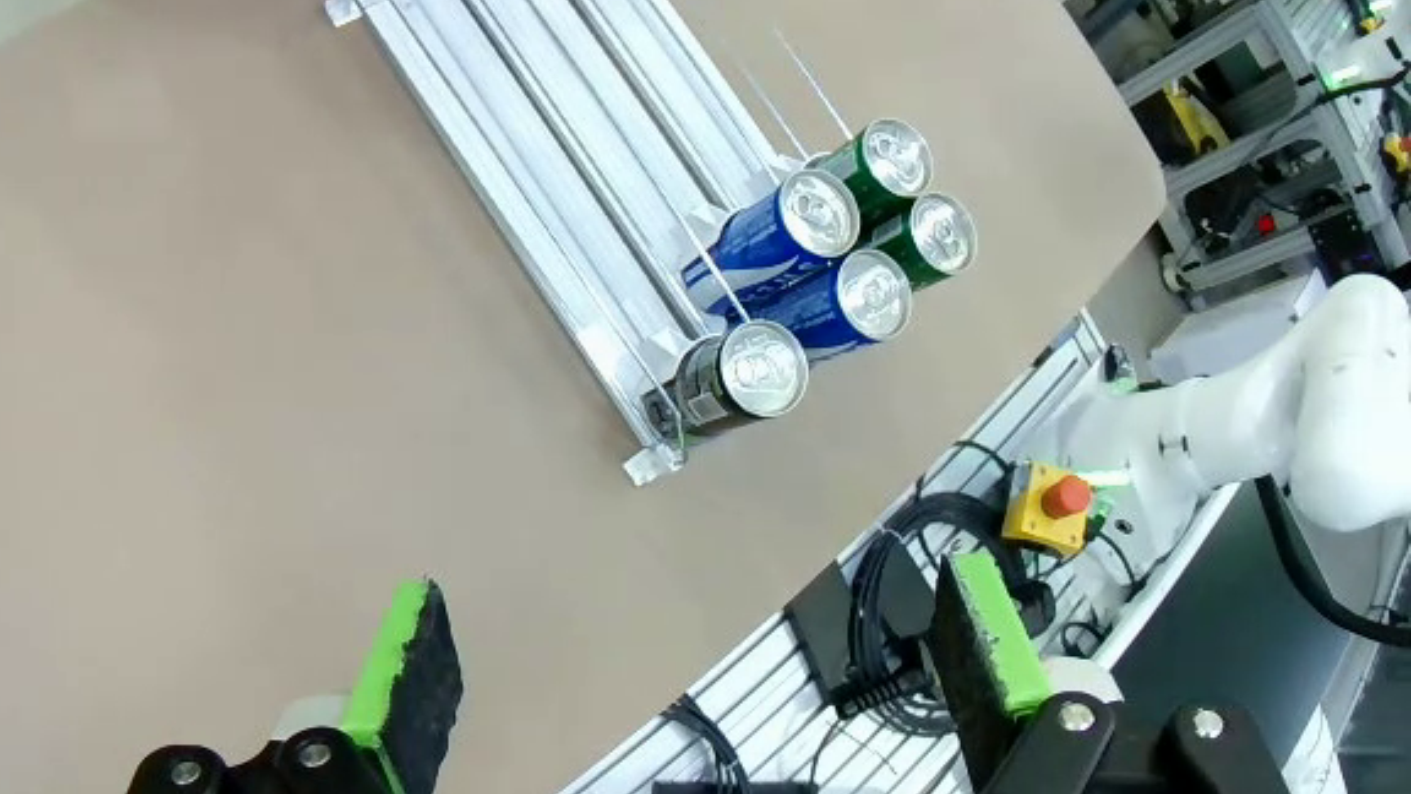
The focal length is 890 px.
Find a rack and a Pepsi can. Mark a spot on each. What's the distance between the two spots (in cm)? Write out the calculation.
Rack: pixel (591, 123), depth: about 59.5 cm
Pepsi can: pixel (770, 246), depth: about 49.0 cm
Offset across the image: about 14.1 cm
Depth offset = 59.5 - 49.0 = 10.5 cm
Total distance = sqrt(offset across the image^2 + depth offset^2) = sqrt(14.1^2 + 10.5^2) = 17.6 cm
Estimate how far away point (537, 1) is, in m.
0.603
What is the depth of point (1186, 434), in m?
0.728
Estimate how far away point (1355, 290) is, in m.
0.613
